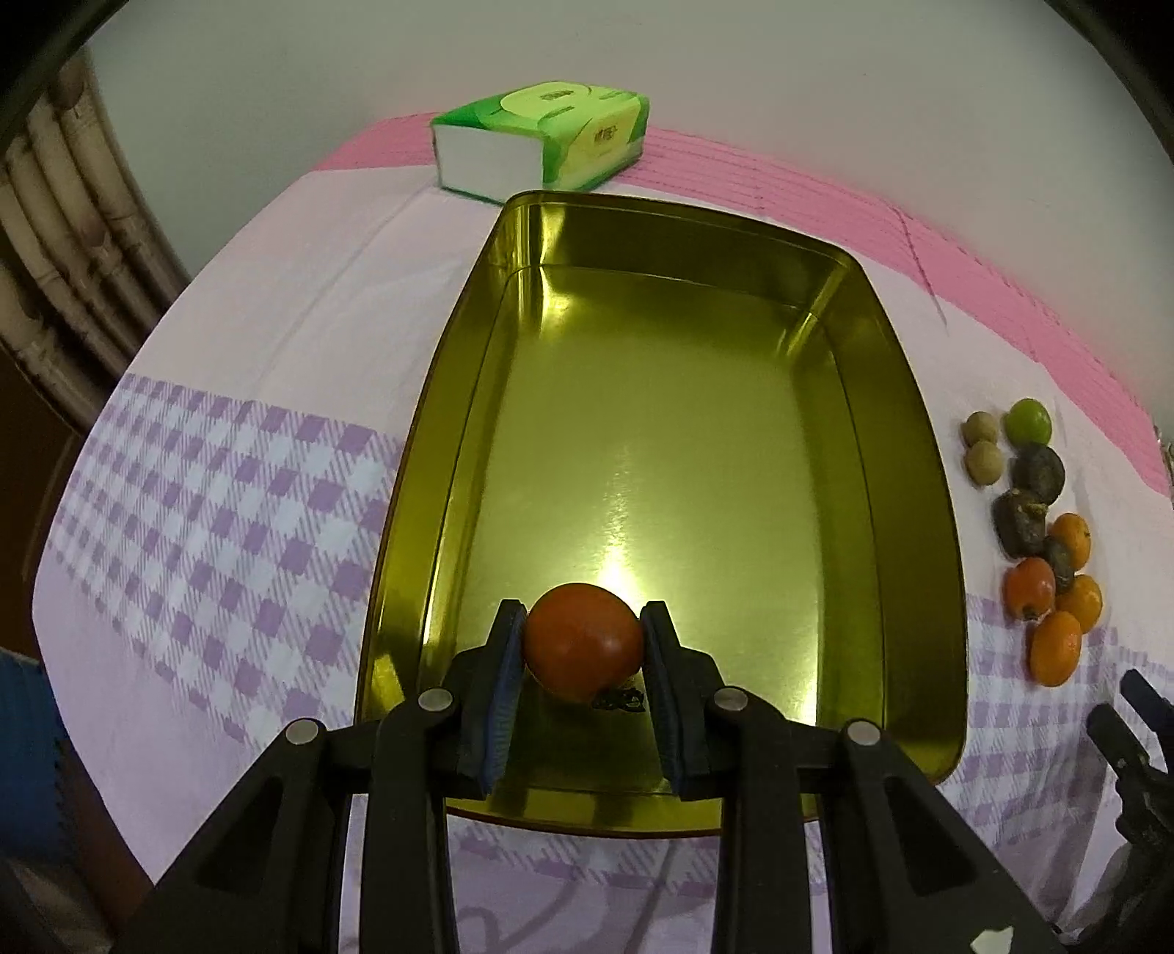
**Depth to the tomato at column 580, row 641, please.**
4.1 in

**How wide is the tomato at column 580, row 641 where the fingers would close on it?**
1.2 in

